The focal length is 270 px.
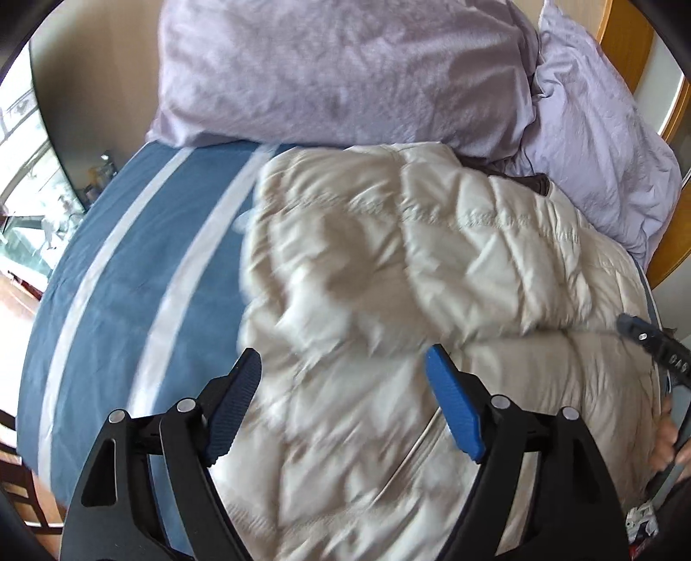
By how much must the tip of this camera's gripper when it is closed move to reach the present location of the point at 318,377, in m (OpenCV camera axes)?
(-0.016, 0.024, 0.027)

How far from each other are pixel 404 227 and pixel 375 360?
9.7cm

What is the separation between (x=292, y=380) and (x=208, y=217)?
0.193 meters

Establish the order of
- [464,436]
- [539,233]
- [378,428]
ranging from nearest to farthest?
[464,436], [378,428], [539,233]

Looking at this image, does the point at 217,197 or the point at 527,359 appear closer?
the point at 527,359

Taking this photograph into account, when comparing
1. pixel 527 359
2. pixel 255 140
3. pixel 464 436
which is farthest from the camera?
pixel 255 140

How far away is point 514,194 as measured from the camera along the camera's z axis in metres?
0.209

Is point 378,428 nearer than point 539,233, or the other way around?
point 378,428

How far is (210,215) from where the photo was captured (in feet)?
0.822

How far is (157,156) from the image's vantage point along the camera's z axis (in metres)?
0.303

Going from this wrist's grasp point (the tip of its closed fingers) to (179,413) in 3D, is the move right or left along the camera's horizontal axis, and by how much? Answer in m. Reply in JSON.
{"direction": "left", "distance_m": 0.050}

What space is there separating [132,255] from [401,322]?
0.267 m

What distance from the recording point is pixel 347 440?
0.442 feet

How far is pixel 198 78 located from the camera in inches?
9.60

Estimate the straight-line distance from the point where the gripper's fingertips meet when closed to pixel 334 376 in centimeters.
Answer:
3.6

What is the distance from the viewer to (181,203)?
25.7cm

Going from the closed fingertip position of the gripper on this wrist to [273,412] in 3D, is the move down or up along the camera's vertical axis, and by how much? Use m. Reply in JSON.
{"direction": "down", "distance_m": 0.045}

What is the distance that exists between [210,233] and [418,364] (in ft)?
0.725

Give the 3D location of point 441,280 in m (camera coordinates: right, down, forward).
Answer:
(0.067, -0.002, 0.178)

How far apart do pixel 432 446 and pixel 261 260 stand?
16.4cm

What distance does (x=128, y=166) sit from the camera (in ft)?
0.951

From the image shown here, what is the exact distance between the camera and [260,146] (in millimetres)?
324

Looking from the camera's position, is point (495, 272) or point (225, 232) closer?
point (495, 272)

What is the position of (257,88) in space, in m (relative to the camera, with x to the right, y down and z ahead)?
(-0.112, -0.250, 0.263)

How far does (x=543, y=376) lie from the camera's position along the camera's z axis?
0.152 meters

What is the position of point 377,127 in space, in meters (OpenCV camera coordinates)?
(0.043, -0.203, 0.306)

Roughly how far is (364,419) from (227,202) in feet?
0.818
